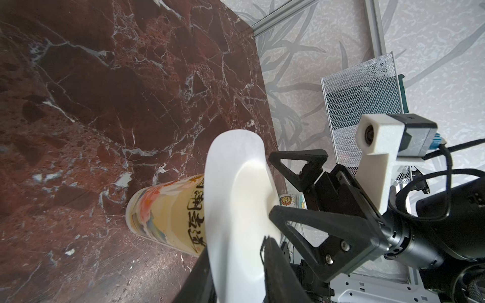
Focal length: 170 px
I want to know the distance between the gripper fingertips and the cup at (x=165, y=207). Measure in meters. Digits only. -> 0.09
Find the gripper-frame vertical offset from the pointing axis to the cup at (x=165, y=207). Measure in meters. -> 0.03 down
